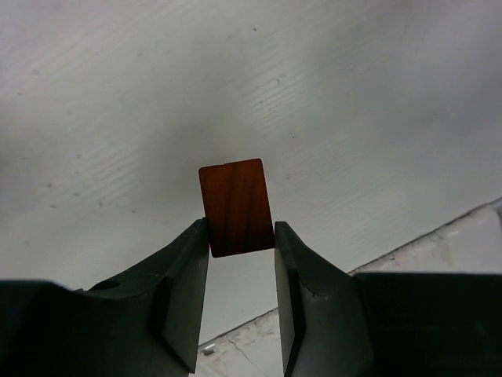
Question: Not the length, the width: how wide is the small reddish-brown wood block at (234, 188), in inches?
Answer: 1.2 in wide.

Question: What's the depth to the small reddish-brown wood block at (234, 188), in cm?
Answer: The small reddish-brown wood block at (234, 188) sits about 14.6 cm away.

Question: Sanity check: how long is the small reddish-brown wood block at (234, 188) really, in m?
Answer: 0.043 m end to end.

